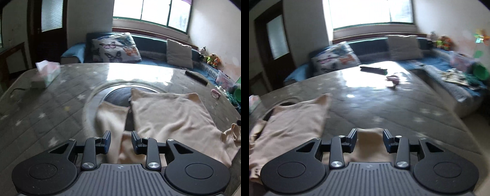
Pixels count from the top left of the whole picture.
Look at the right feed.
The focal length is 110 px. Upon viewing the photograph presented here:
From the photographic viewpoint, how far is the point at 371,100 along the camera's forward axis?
1.099 ft

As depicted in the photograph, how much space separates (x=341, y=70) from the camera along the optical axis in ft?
1.924

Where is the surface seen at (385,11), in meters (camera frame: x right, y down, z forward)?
(0.393, -2.219, 1.958)

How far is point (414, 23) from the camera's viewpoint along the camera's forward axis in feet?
7.008

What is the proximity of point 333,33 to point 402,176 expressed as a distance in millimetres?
2656

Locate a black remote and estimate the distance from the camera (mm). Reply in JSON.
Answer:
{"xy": [373, 69], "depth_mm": 521}

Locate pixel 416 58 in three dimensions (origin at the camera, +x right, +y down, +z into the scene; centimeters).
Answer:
(79.5, -78.4, 166.1)

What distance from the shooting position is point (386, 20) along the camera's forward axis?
6.925 feet

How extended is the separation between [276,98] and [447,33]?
7.964ft

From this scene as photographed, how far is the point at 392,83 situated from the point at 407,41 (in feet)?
5.400

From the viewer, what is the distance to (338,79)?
19.32 inches

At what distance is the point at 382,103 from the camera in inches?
12.44

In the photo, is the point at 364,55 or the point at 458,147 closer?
the point at 458,147

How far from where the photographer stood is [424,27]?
74.74 inches

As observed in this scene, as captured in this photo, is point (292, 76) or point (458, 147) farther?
point (292, 76)

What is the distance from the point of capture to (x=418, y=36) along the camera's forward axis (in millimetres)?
2002

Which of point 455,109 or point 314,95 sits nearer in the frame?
point 314,95

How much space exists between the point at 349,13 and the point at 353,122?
2.695 m
